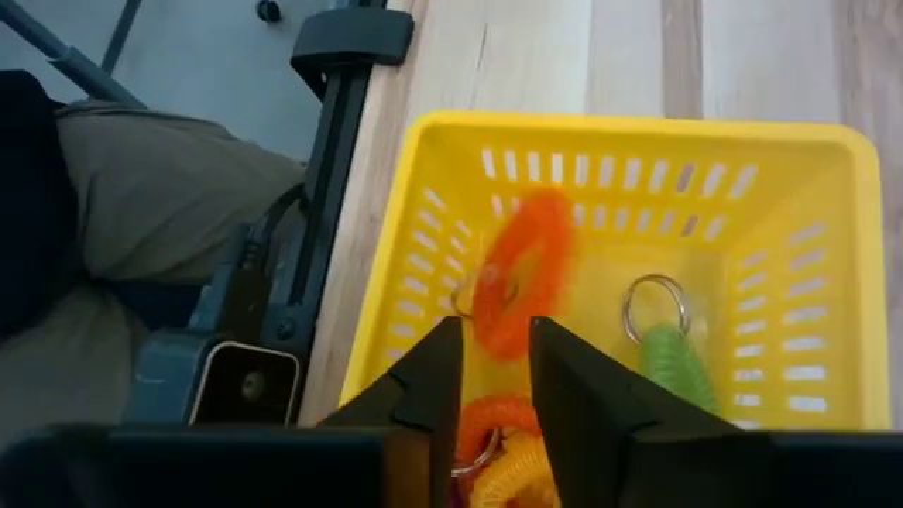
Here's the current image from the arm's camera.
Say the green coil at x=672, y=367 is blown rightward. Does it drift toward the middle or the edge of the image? the edge
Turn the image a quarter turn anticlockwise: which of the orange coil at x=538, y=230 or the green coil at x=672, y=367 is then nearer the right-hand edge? the green coil
